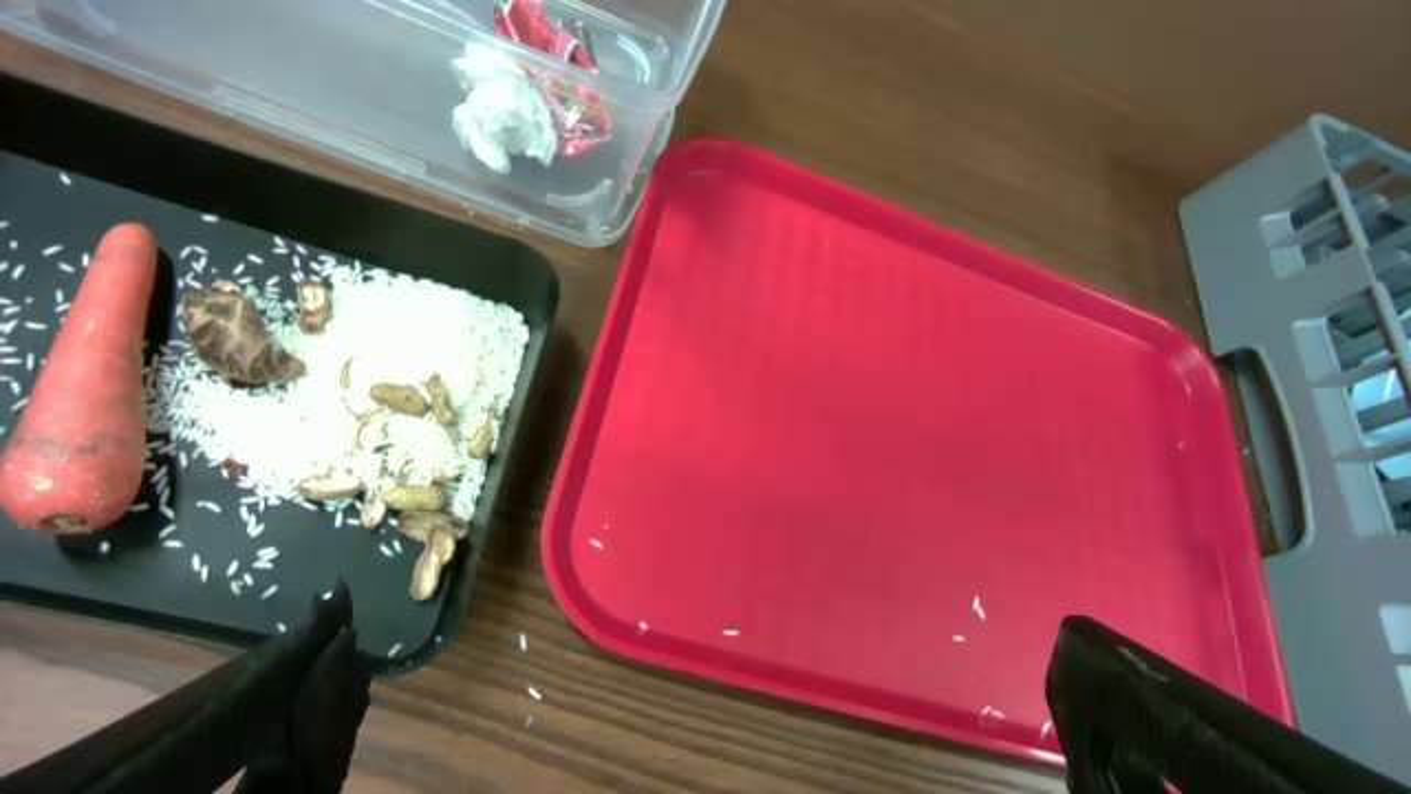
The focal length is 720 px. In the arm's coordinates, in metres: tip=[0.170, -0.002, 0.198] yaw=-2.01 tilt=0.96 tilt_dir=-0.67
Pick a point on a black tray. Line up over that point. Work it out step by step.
Black tray: at (155, 177)
Spot straight below the gripper: (530, 720)
Error right in the image ≈ -0.184 m
Error up in the image ≈ 0.208 m
Image right, in the arm's axes = (cos(yaw), sin(yaw)) = (cos(-2.01), sin(-2.01)) = (-0.425, -0.905)
Image up, in the arm's axes = (-sin(yaw), cos(yaw)) = (0.905, -0.425)
Move = error right × image right + error up × image up = -0.184 × (-0.425, -0.905) + 0.208 × (0.905, -0.425) = (0.266, 0.078) m
Target = tip + move = (0.170, -0.002) + (0.266, 0.078) = (0.436, 0.076) m
Distance to move = √(0.266² + 0.078²) = 0.277 m
Lined up before moving (within 0.02 m)? 0.277 ≥ 0.02, so no
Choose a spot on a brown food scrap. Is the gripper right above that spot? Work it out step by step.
Brown food scrap: at (223, 323)
Spot straight below the gripper: (530, 720)
Error right in the image ≈ -0.134 m
Error up in the image ≈ 0.135 m
Image right, in the arm's axes = (cos(yaw), sin(yaw)) = (cos(-2.01), sin(-2.01)) = (-0.425, -0.905)
Image up, in the arm's axes = (-sin(yaw), cos(yaw)) = (0.905, -0.425)
Move = error right × image right + error up × image up = -0.134 × (-0.425, -0.905) + 0.135 × (0.905, -0.425) = (0.179, 0.064) m
Target = tip + move = (0.170, -0.002) + (0.179, 0.064) = (0.349, 0.062) m
Distance to move = √(0.179² + 0.064²) = 0.190 m
Lined up (within 0.02 m)? 0.190 ≥ 0.02, so no
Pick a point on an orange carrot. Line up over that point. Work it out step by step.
Orange carrot: at (71, 464)
Spot straight below the gripper: (530, 720)
Error right in the image ≈ -0.159 m
Error up in the image ≈ 0.071 m
Image right, in the arm's axes = (cos(yaw), sin(yaw)) = (cos(-2.01), sin(-2.01)) = (-0.425, -0.905)
Image up, in the arm's axes = (-sin(yaw), cos(yaw)) = (0.905, -0.425)
Move = error right × image right + error up × image up = -0.159 × (-0.425, -0.905) + 0.071 × (0.905, -0.425) = (0.132, 0.114) m
Target = tip + move = (0.170, -0.002) + (0.132, 0.114) = (0.302, 0.112) m
Distance to move = √(0.132² + 0.114²) = 0.174 m
Lined up before moving (within 0.02 m)? 0.174 ≥ 0.02, so no
